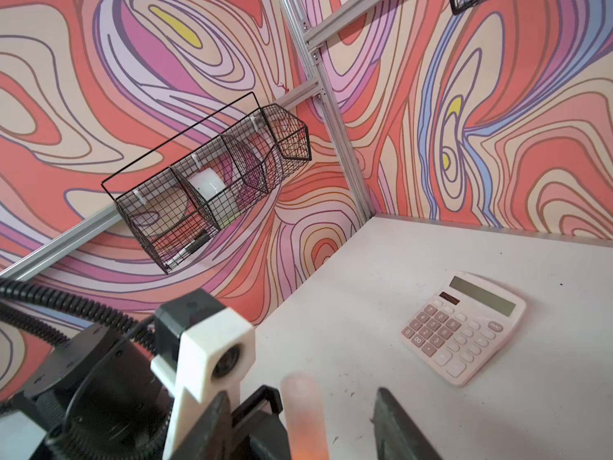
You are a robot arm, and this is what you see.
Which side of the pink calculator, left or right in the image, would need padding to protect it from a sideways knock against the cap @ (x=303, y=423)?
Left
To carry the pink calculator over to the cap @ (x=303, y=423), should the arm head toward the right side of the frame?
No
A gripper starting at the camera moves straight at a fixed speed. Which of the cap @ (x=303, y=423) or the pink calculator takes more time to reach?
The pink calculator
